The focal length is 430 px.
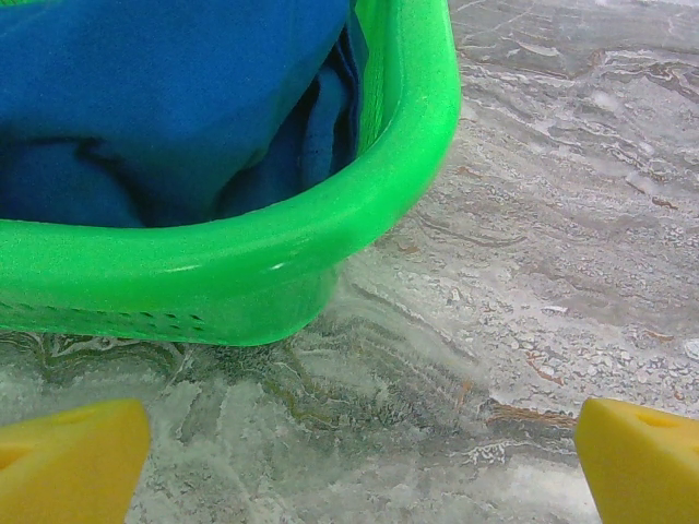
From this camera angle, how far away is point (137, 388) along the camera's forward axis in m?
0.157

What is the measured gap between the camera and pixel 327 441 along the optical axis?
5.70 inches

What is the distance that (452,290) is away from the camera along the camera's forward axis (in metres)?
0.181

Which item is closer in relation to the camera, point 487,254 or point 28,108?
point 28,108

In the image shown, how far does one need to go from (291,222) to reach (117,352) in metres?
0.124

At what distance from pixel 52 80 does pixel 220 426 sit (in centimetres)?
11.3

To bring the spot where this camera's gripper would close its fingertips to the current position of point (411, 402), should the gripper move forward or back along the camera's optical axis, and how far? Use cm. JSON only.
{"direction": "forward", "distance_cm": 6.0}

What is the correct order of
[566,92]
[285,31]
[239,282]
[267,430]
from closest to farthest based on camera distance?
[239,282], [285,31], [267,430], [566,92]

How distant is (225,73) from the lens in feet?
0.377

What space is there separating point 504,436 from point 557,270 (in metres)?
0.080

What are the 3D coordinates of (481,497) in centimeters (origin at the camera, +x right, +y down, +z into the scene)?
(4.0, 7.4, 13.4)

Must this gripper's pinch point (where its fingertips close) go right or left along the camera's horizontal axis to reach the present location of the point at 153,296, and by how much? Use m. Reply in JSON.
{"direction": "left", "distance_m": 0.041}

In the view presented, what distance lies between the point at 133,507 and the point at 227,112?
0.124 m

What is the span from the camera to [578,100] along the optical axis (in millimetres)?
267

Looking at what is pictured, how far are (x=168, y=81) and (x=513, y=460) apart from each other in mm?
152

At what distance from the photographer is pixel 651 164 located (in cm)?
22.9

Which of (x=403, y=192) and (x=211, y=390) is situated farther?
(x=211, y=390)

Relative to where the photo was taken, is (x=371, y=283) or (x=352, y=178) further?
(x=371, y=283)

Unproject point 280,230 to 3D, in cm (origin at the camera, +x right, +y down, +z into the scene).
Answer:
(-1.4, -0.6, 8.1)

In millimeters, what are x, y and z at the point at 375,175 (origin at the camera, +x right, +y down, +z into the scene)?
(4, -17, 84)

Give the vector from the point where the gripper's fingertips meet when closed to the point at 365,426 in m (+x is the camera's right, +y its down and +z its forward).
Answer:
(0.002, 0.021, 0.055)

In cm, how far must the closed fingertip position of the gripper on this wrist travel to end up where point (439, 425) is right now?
6.5

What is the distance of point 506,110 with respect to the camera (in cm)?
26.1

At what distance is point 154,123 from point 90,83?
0.015m

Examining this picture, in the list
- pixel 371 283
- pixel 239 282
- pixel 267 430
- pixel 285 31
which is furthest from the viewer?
pixel 371 283

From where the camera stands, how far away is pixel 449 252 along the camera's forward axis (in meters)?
0.194

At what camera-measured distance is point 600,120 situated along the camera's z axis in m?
0.254
